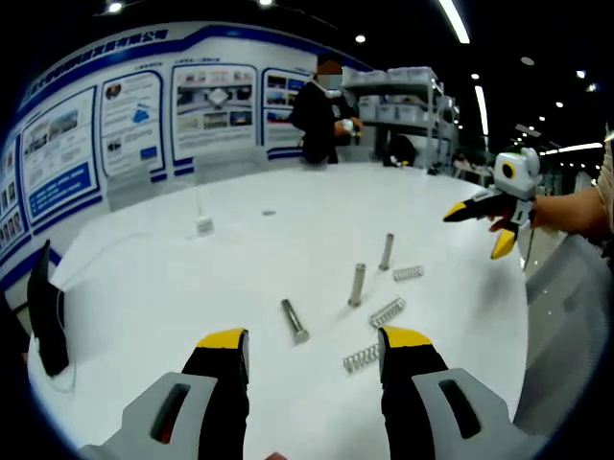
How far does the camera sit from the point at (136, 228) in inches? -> ~17.1 inches
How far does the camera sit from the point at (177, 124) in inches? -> ~55.8 inches
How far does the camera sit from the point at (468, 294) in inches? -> ~9.1 inches
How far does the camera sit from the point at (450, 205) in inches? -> ~25.0 inches
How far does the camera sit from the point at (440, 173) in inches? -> ~53.7 inches
